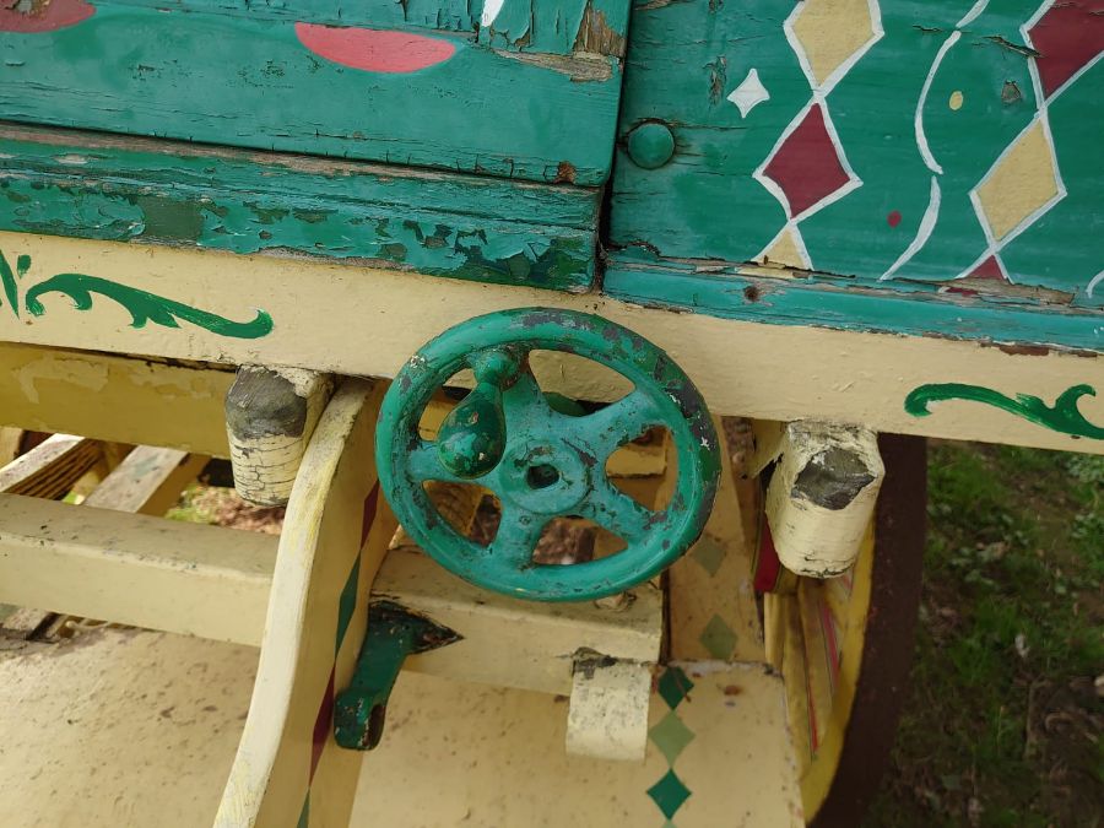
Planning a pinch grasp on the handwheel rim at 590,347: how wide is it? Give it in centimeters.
20.1 centimeters.

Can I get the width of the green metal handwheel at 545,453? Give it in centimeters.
20.3 centimeters.

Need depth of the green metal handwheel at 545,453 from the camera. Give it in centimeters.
77.7 centimeters.

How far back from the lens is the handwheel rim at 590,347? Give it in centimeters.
74.8 centimeters.

